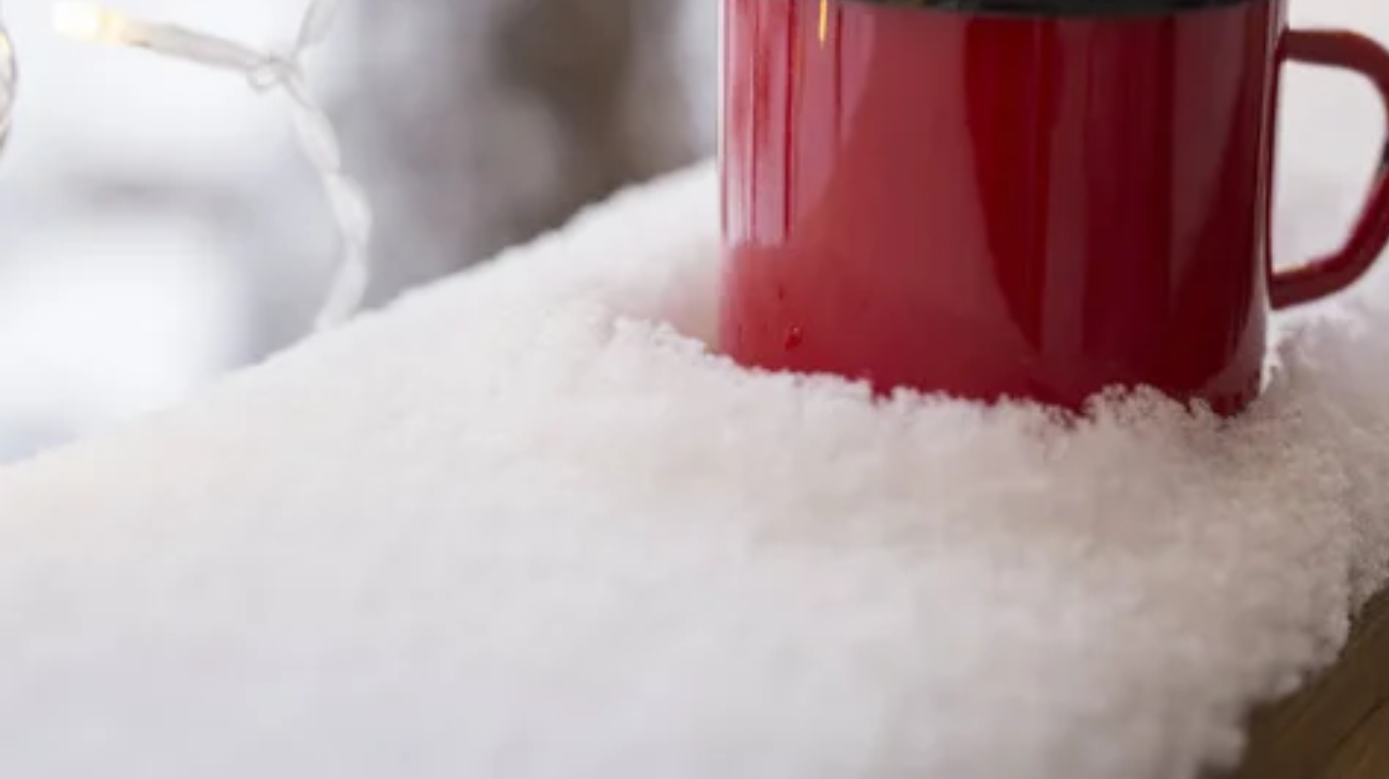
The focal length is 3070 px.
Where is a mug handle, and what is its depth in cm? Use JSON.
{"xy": [1384, 171], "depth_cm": 46.9}
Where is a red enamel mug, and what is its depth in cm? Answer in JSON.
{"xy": [1018, 127], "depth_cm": 41.7}
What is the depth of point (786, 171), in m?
0.432
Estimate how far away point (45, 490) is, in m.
0.414
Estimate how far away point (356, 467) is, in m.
0.417
